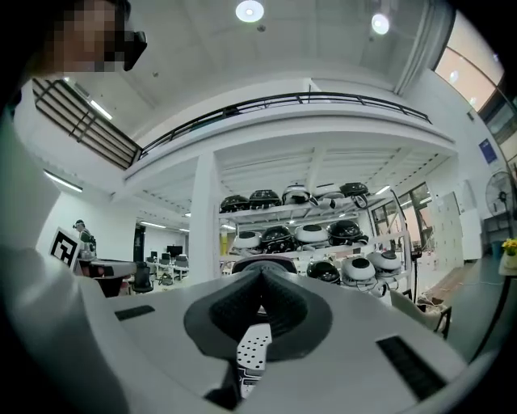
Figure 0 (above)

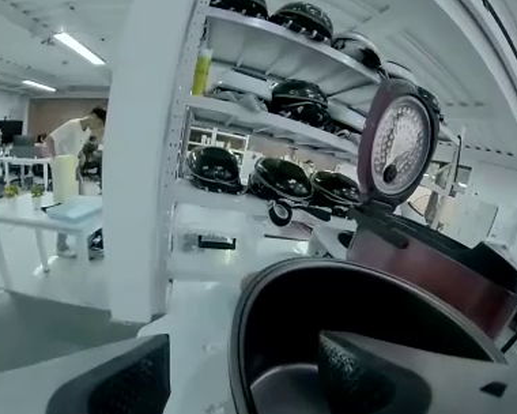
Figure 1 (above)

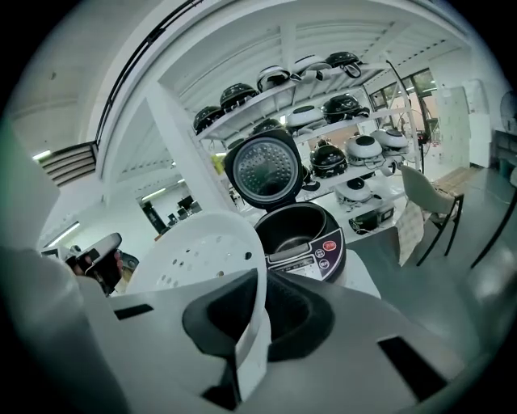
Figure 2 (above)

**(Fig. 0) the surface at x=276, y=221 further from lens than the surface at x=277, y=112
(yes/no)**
yes

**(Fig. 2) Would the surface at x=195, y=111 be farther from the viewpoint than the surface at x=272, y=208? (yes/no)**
yes

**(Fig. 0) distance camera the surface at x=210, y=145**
1.39 m

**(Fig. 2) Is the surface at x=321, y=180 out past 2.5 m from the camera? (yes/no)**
no

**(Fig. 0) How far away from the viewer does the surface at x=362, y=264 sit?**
0.94 m

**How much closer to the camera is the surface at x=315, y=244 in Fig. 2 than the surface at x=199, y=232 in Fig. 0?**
0.88 m

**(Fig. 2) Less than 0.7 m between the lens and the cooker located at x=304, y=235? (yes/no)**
yes

